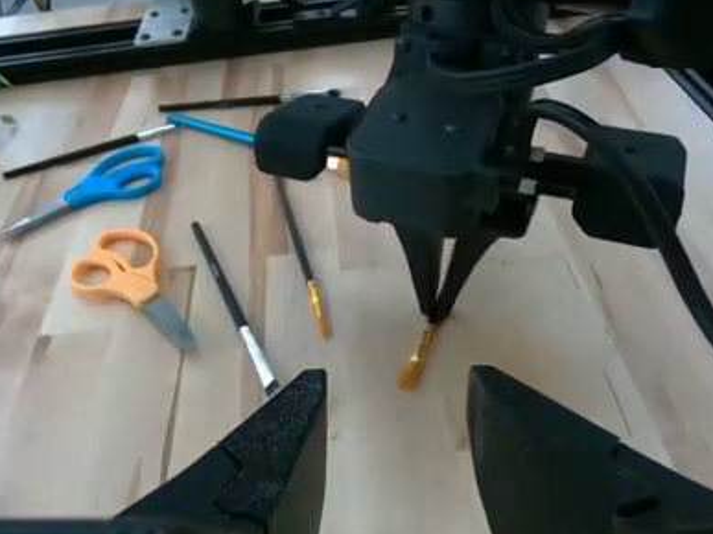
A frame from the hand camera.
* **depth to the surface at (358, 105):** 29.8 cm
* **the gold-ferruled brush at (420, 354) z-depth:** 30.2 cm
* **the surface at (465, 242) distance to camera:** 28.1 cm
